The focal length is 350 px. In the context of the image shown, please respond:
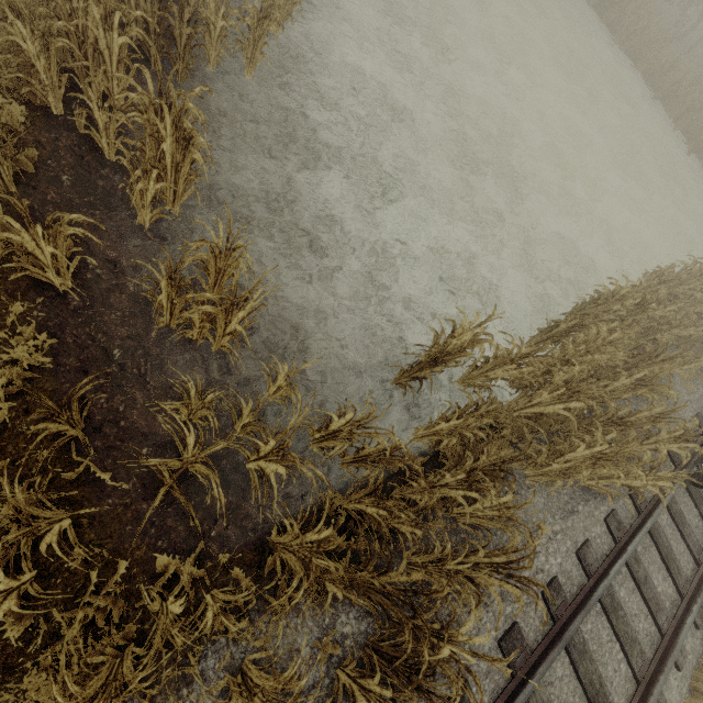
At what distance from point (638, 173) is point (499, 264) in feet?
47.8

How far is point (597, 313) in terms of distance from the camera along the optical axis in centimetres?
851

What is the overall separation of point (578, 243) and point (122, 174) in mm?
12373

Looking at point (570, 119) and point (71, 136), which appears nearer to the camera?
point (71, 136)

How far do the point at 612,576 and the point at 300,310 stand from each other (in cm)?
639

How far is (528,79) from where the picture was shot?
14227mm

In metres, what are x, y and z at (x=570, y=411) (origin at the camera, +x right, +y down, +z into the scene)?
(4.30, 1.17, 6.90)

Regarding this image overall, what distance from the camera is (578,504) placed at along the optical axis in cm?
607

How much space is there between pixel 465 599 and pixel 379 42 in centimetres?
1267

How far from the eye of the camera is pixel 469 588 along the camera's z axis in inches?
183

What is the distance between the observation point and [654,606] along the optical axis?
589cm

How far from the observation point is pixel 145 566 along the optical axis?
3721 mm

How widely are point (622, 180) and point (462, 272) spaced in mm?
13404

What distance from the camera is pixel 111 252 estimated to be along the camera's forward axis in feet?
15.1

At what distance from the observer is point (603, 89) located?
19047 mm

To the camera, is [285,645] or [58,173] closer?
[285,645]

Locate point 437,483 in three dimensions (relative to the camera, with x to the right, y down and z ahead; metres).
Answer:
(1.20, 1.84, 4.89)

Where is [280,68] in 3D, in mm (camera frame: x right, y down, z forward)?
(-1476, -5894, 7324)

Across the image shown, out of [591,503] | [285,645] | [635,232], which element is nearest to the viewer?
[285,645]

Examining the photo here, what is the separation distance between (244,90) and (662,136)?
1017 inches

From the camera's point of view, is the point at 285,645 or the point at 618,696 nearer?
the point at 285,645

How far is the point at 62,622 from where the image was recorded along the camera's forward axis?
303cm

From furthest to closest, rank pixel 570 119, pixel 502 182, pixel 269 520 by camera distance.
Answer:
pixel 570 119
pixel 502 182
pixel 269 520
